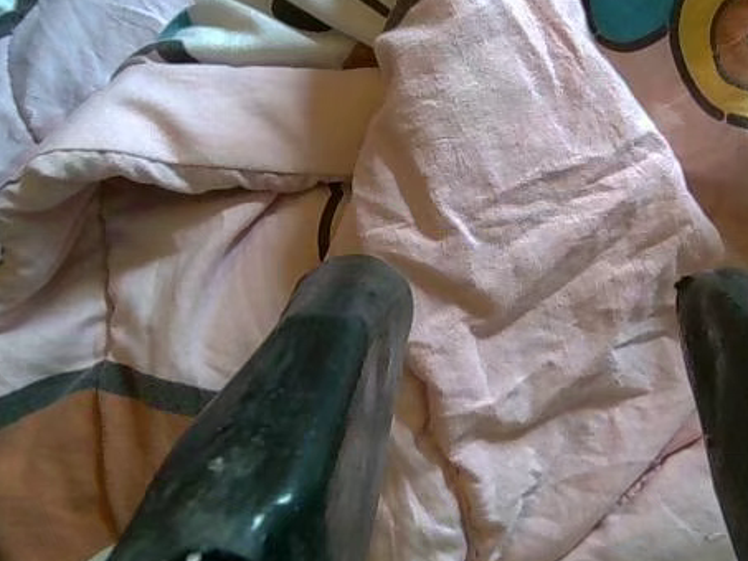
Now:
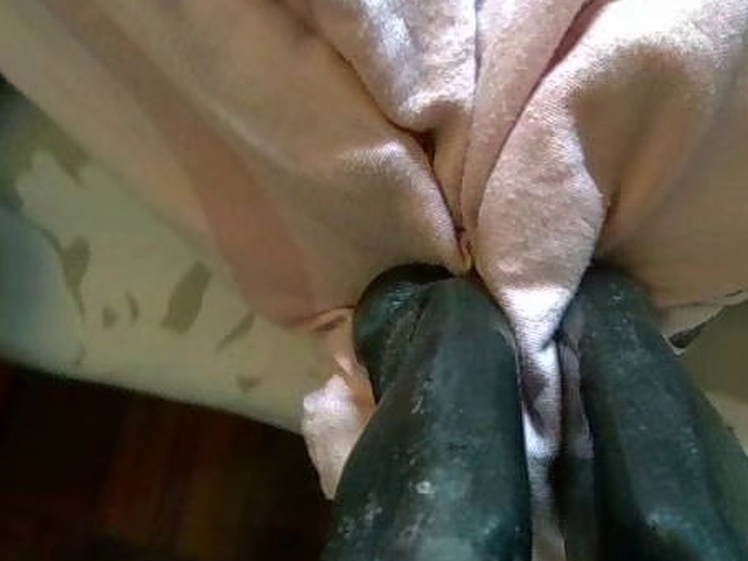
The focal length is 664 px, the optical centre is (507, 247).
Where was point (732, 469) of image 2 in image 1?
on the gripper
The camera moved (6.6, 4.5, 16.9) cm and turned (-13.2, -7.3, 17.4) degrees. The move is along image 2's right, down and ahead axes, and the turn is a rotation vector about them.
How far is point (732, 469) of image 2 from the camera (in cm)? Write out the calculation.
In image 1: it moves with the camera, so can't triangulate
Depth by eye ≈ 6.0 cm
